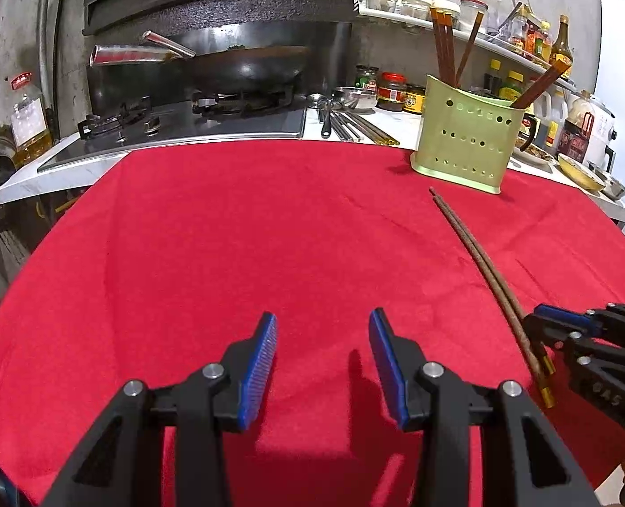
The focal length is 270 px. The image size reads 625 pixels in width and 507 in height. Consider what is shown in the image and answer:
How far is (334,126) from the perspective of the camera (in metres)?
0.493

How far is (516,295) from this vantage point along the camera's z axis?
0.184 meters

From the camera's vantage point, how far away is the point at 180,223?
237 millimetres

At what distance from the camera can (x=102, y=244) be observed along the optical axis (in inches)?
8.29

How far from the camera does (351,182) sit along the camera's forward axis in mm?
307

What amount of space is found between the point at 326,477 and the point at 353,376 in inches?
2.35

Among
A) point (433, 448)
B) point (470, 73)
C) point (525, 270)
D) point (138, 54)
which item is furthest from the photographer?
point (470, 73)

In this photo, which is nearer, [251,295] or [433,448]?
[433,448]

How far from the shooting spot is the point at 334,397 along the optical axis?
131 millimetres

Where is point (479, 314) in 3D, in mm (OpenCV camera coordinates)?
(122, 45, 171)

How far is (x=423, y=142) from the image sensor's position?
1.063ft

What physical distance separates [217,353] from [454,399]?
0.129 metres

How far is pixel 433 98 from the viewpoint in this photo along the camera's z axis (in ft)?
0.919

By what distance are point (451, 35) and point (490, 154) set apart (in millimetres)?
168

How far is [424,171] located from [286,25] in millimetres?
632

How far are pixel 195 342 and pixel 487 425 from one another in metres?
0.155

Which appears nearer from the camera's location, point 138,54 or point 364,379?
point 364,379

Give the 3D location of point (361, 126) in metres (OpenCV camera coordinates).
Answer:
(0.098, -0.259, 0.511)

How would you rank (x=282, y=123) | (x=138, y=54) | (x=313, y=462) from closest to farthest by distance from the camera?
(x=313, y=462) → (x=138, y=54) → (x=282, y=123)

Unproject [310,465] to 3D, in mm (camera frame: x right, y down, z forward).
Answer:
(-2, 101, 102)

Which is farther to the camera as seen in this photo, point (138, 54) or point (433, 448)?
point (138, 54)

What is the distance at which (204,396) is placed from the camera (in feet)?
0.213

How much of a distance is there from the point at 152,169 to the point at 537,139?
107.4cm
